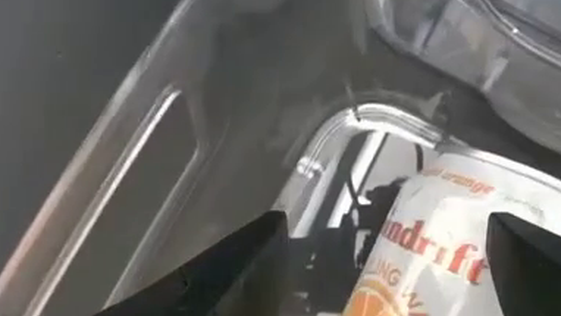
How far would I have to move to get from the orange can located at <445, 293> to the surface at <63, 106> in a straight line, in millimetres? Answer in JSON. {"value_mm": 179}
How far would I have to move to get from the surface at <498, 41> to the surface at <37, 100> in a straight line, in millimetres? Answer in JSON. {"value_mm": 197}
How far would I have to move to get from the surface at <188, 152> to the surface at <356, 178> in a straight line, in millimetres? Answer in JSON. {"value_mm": 70}
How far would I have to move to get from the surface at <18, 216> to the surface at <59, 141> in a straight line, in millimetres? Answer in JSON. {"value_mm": 36}
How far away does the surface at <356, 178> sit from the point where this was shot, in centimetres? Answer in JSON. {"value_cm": 18.5}
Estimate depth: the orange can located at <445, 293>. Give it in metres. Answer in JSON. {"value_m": 0.118}
